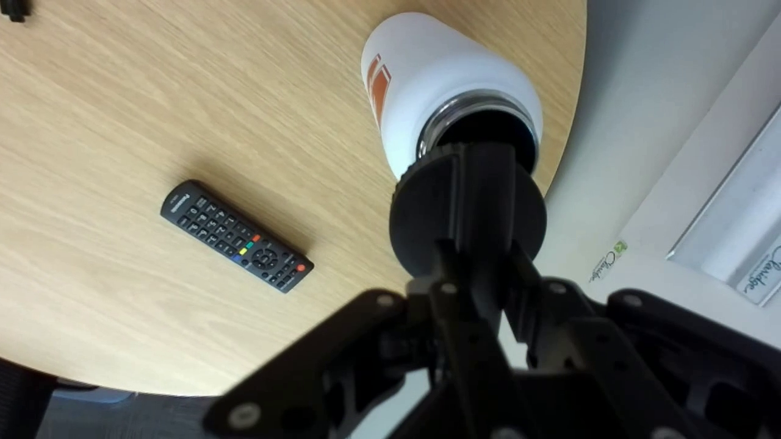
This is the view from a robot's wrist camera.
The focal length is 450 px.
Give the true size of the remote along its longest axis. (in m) 0.155 m
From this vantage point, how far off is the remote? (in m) 0.428 m
